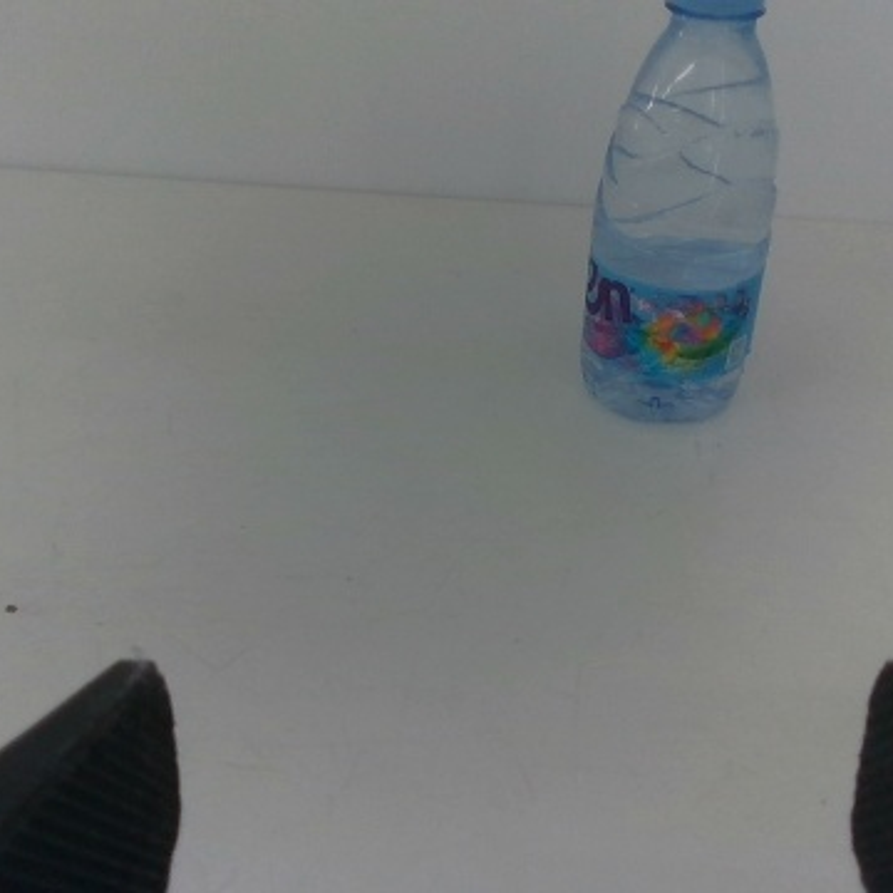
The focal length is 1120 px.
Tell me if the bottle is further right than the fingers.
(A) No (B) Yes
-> B
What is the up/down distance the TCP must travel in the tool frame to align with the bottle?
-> 9 millimeters up
